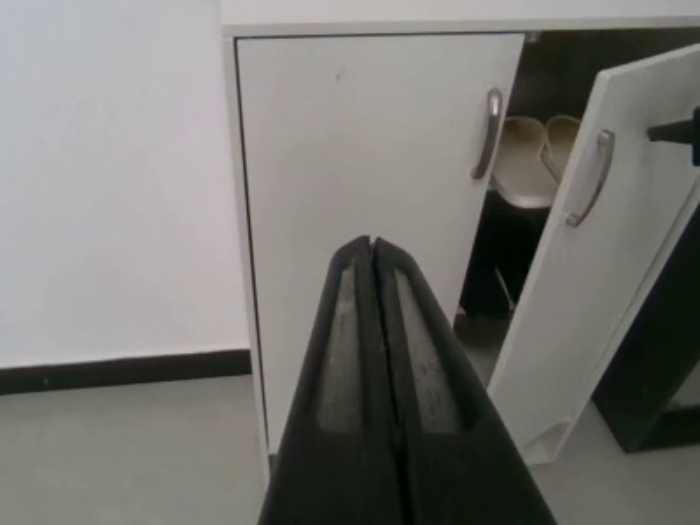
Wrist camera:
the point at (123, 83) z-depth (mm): 720
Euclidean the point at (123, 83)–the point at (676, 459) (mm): 1132
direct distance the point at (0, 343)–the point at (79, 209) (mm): 334
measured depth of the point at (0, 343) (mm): 961
